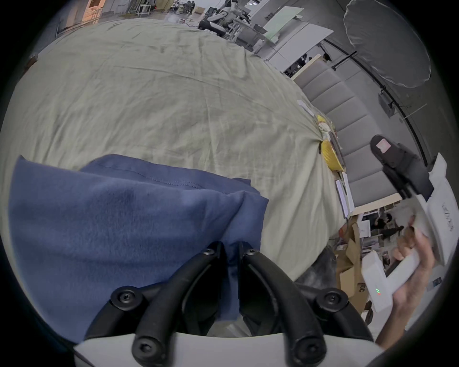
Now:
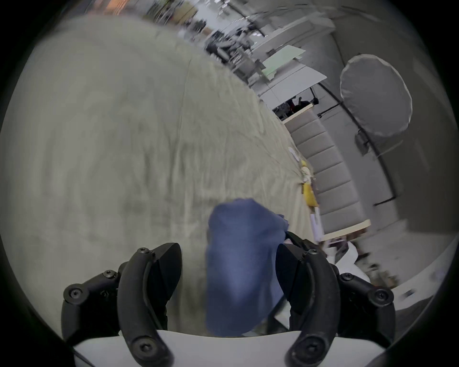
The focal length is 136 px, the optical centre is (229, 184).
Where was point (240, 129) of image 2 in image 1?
[182, 73]
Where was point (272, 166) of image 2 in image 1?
[250, 111]
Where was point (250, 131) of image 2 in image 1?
[207, 73]
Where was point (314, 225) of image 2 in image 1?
[342, 195]
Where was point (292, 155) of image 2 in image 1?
[302, 108]
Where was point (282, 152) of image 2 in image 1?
[281, 101]
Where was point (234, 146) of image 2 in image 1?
[153, 91]
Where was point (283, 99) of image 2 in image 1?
[292, 60]
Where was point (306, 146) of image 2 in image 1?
[322, 100]
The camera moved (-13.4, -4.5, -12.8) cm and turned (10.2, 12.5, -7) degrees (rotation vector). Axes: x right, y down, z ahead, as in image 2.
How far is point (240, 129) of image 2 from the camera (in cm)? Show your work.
Same point in image 1: (182, 73)
Lens distortion: too large to triangulate
Depth ≈ 32.9 cm
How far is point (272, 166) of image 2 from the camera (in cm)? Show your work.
Same point in image 1: (250, 111)
Lens distortion: too large to triangulate
Depth ≈ 40.6 cm
